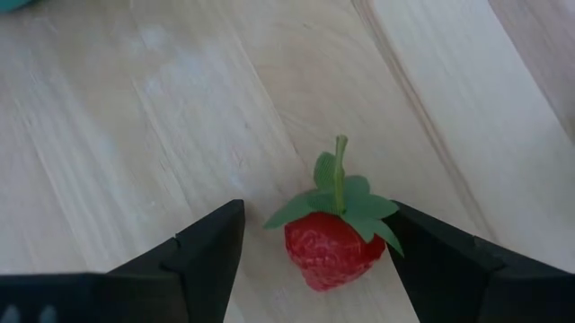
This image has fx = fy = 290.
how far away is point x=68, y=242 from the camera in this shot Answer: 107 millimetres
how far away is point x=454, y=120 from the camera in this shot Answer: 102 millimetres
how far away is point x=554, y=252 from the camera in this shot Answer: 99 millimetres
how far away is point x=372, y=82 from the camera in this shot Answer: 105 millimetres
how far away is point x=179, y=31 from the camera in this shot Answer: 109 millimetres
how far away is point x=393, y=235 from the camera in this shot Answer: 88 millimetres
